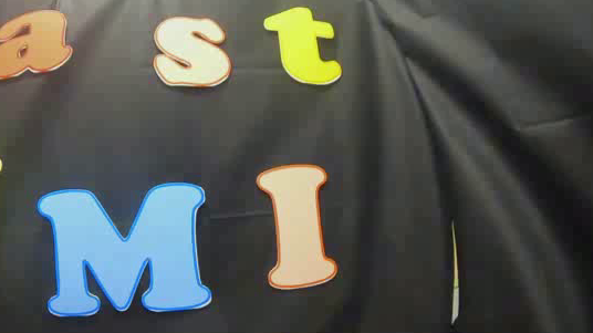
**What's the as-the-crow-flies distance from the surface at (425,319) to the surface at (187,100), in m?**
0.789

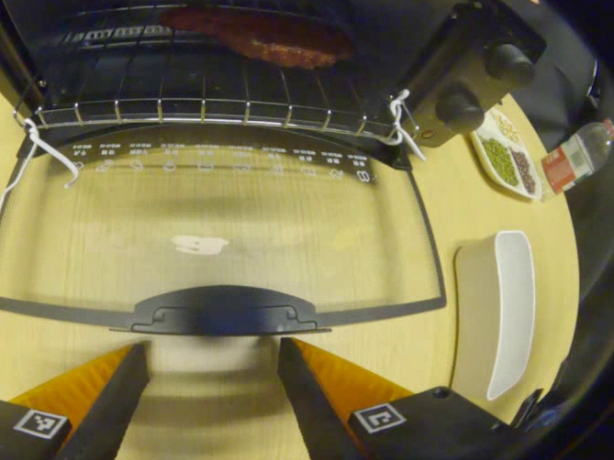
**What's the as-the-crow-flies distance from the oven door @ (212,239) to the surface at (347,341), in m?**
0.116

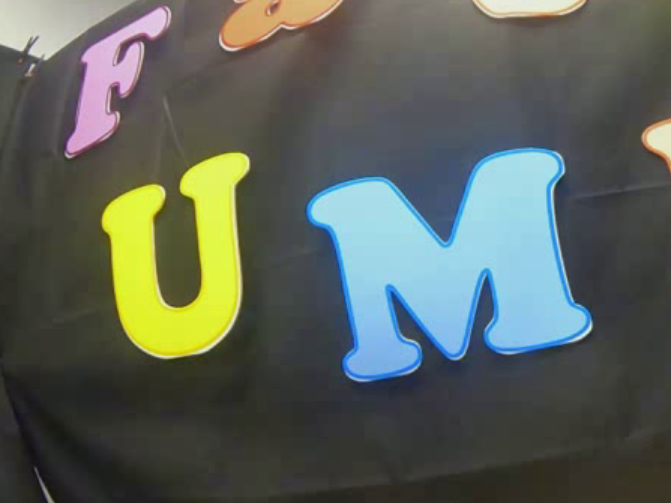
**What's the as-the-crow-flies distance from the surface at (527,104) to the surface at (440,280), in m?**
0.282

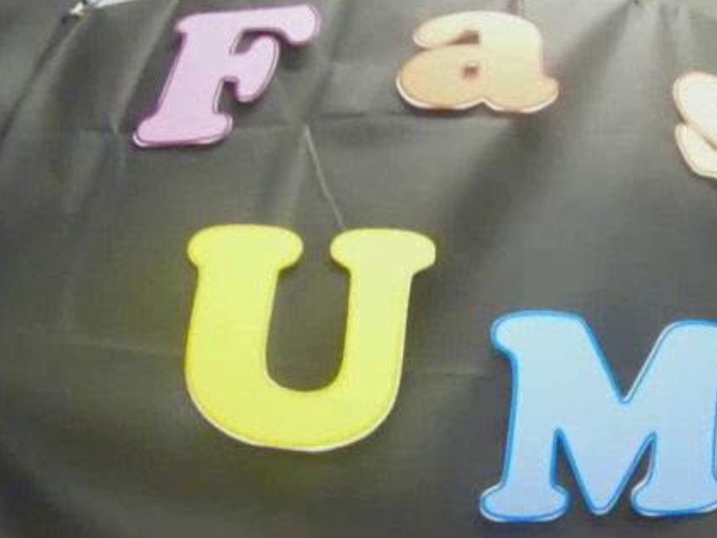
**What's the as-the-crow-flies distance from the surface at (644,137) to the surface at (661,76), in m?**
0.164

